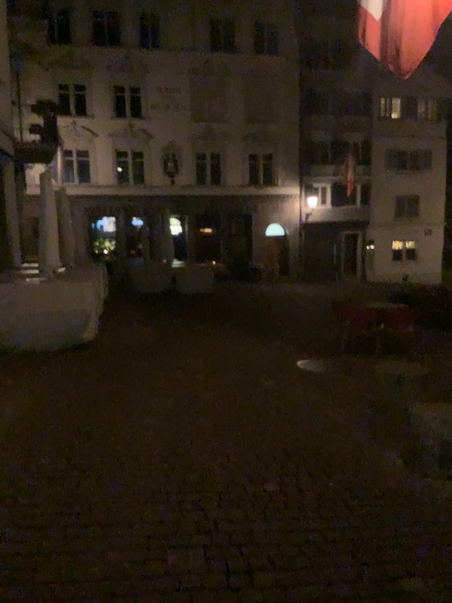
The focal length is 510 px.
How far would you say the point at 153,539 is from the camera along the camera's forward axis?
8.31ft

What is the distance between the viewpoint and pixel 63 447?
11.8 feet

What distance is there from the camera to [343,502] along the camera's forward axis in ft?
9.77

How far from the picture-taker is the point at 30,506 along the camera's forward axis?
2.81m

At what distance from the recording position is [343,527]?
2.70 metres

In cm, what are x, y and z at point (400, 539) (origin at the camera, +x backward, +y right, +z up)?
(-260, 90, -126)

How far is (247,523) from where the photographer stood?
2.71 metres

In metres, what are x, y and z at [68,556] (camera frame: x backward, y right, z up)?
(-2.39, -0.74, -1.24)

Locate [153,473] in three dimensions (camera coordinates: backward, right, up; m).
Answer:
(-3.25, -0.46, -1.15)

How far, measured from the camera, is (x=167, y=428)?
405cm

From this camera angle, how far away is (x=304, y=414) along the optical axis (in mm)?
4527

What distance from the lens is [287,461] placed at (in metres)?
3.52

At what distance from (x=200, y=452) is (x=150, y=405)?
1116 millimetres

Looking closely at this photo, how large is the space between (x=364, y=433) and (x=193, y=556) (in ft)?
6.99
